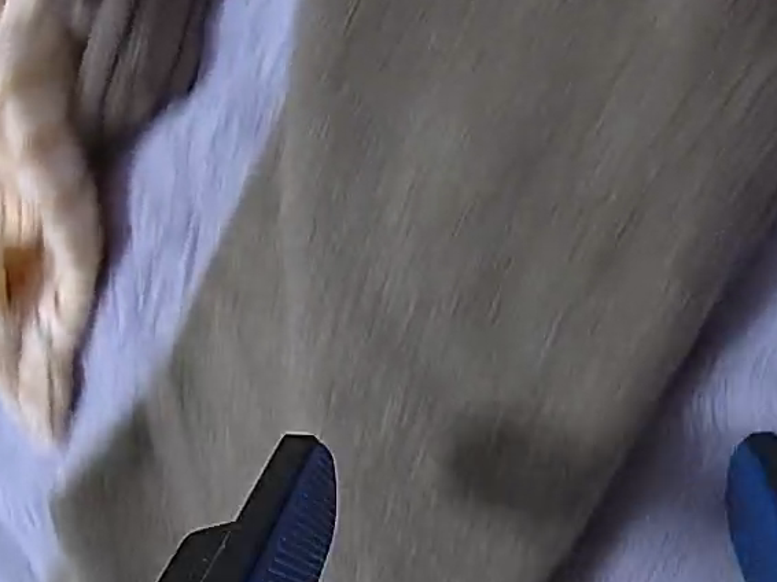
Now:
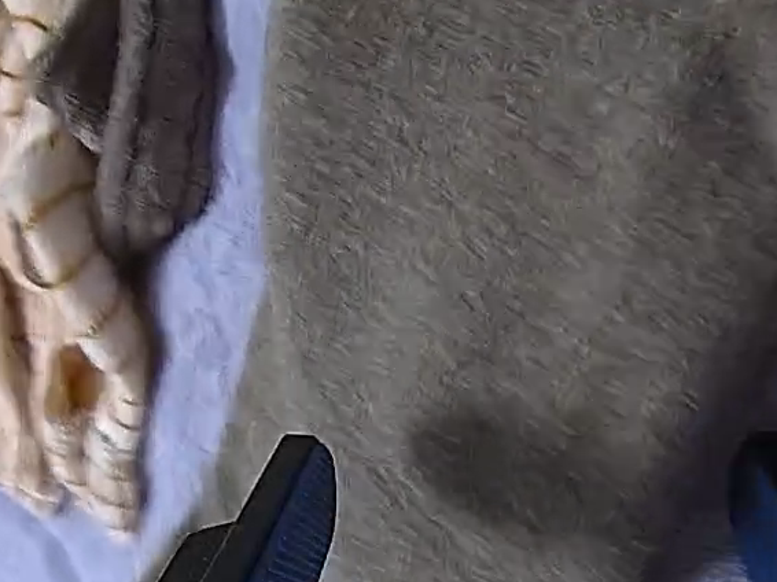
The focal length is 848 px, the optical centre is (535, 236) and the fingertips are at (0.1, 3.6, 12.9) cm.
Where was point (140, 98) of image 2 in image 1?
out of view
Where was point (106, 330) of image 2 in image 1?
[67, 213]
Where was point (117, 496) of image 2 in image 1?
[47, 394]
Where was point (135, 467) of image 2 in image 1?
[71, 362]
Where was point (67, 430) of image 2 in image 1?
[5, 322]
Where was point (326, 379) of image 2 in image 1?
[323, 241]
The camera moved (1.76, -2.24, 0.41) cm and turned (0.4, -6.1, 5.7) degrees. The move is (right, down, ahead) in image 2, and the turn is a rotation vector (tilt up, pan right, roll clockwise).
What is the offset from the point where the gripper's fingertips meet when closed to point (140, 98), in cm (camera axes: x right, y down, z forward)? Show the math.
Match in image 1: out of view, so can't triangulate
Estimated depth ≈ 21.6 cm
Right of the camera ≈ -11.0 cm
Down from the camera ≈ -3.9 cm
From the fingertips = (right, down, depth) - fingertips = (-11.0, -3.9, 21.6) - (0.1, 3.6, 12.9) = (-11.1, -7.5, 8.7) cm
Would the fingertips close on that exact spot? no
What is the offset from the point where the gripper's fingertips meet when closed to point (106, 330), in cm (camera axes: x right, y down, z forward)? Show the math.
Match in image 1: (67, 213)
Lens distortion: too large to triangulate
Estimated depth ≈ 24.6 cm
Right of the camera ≈ -13.8 cm
Down from the camera ≈ 3.0 cm
From the fingertips = (right, down, depth) - fingertips = (-13.8, 3.0, 24.6) - (0.1, 3.6, 12.9) = (-13.9, -0.6, 11.7) cm
Would the fingertips close on that exact spot? no
